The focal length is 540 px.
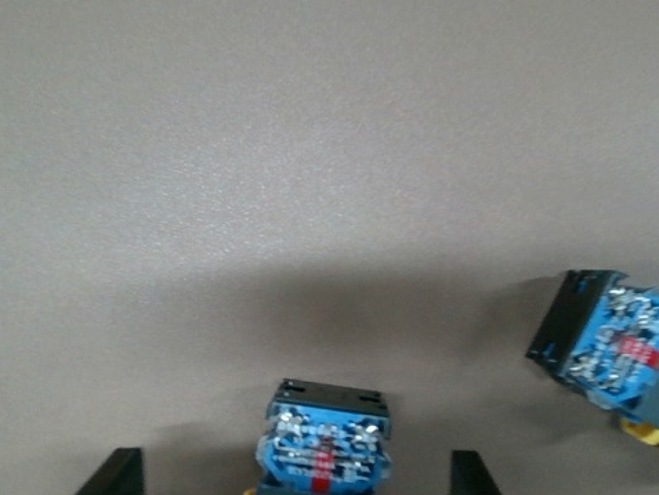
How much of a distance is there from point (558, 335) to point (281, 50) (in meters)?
0.124

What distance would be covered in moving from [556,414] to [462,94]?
109mm

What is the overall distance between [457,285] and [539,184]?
4.2 centimetres

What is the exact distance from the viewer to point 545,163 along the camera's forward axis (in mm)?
174

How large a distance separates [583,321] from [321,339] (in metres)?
0.078

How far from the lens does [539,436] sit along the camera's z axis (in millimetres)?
173

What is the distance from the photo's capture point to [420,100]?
0.570 feet

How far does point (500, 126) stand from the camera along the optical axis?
0.174 m

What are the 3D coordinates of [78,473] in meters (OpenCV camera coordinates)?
(-0.082, 0.073, 0.171)

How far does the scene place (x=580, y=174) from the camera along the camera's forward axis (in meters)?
0.174

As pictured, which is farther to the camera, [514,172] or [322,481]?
[514,172]

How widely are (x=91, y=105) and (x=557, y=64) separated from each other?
5.95 inches

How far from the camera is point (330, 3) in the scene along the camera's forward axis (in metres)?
0.174

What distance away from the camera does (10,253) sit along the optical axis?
0.171 metres

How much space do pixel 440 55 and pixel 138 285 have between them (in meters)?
0.122

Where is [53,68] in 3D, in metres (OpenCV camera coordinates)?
(-0.089, -0.057, 0.172)

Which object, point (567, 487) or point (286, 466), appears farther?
point (567, 487)

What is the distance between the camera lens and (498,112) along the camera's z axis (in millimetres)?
174

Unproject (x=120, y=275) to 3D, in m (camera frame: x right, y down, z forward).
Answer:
(-0.067, 0.009, 0.172)

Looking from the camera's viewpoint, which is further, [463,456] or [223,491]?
[223,491]

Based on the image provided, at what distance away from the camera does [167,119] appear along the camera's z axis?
173 millimetres
